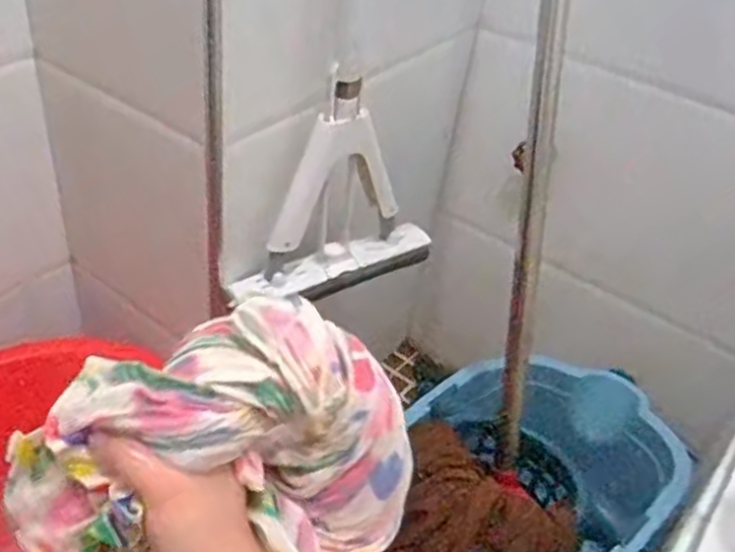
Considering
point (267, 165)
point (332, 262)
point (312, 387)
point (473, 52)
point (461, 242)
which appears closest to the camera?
point (312, 387)

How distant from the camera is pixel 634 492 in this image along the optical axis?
84.3cm

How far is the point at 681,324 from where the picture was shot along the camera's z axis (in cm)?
110.3

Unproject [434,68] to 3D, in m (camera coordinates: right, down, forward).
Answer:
(0.093, -0.294, 1.088)

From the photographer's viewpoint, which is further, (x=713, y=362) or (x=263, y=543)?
(x=713, y=362)

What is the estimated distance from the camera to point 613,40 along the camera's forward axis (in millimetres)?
972

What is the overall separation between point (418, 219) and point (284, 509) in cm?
86.1

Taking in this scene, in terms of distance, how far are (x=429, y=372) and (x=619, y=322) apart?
35.4 cm

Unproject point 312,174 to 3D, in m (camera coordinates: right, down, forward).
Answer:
(-0.060, -0.107, 0.792)

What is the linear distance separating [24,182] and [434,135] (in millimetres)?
598

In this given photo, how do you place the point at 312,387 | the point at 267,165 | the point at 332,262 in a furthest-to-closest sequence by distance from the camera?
1. the point at 332,262
2. the point at 267,165
3. the point at 312,387

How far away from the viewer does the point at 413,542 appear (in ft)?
2.407

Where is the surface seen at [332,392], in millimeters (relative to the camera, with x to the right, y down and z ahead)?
(-18, 60, 373)

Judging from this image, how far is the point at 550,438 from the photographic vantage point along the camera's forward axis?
84.4 centimetres

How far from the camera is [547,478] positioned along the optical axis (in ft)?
2.722

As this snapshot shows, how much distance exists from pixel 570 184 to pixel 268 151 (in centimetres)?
54.6

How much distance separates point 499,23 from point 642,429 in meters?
0.559

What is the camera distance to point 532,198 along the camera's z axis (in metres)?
0.754

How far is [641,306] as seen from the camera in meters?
1.135

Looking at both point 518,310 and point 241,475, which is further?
point 518,310

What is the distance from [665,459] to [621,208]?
0.373m

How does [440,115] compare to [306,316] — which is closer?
[306,316]

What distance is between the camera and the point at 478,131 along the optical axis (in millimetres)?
1126
